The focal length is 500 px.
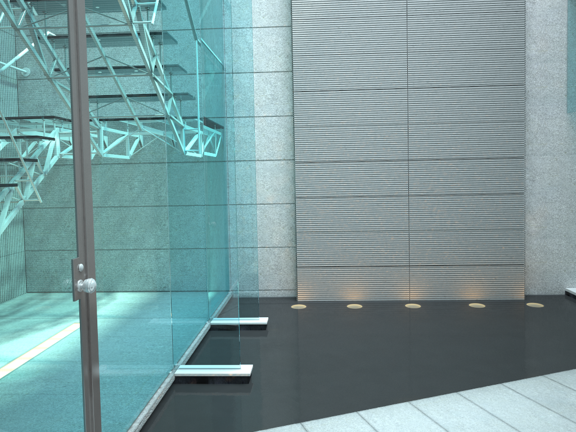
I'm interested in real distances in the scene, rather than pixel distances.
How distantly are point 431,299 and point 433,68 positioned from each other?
2.02 m

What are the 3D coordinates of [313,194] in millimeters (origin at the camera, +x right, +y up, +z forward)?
(227, 34, 4416)

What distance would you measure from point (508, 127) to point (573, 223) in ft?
3.57

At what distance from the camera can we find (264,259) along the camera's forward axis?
465 centimetres

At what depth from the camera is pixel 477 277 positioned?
14.4 feet

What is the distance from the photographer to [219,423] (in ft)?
7.49

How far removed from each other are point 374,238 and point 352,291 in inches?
20.1

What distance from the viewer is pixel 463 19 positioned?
4.28 metres

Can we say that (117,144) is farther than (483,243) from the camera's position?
No

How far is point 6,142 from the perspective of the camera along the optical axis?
1.32 metres

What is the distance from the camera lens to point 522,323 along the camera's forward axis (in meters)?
3.70

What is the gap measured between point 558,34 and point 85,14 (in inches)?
164

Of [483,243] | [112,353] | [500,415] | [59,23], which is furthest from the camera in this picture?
[483,243]

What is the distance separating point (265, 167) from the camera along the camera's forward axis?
15.1 ft

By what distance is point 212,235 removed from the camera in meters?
2.74

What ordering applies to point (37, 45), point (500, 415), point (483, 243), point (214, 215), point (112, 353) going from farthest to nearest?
point (483, 243), point (214, 215), point (500, 415), point (112, 353), point (37, 45)

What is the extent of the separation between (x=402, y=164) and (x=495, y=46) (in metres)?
1.27

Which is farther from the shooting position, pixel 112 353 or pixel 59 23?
pixel 112 353

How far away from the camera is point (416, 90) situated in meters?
4.33

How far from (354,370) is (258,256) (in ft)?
6.38

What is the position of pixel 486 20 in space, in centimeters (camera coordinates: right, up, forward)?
(170, 152, 426)

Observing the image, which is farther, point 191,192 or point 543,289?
point 543,289

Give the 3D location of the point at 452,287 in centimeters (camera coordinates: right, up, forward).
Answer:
(145, -78, 439)
